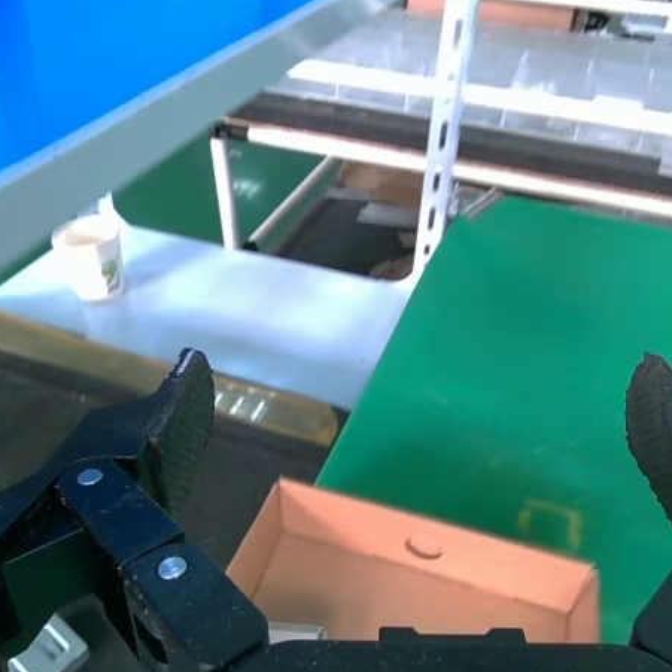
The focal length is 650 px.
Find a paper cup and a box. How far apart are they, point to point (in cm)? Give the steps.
Paper cup: pixel (91, 257), depth ≈ 75.1 cm
Box: pixel (411, 569), depth ≈ 38.8 cm
Difference in the image plane ≈ 42.8 cm
Depth difference = 75.1 - 38.8 = 36.3 cm
Total distance = √(difference in the image plane² + depth difference²) = √(42.8² + 36.3²) = 56.1 cm
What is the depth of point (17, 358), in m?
0.593
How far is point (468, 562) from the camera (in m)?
0.371
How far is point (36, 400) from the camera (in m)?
0.551
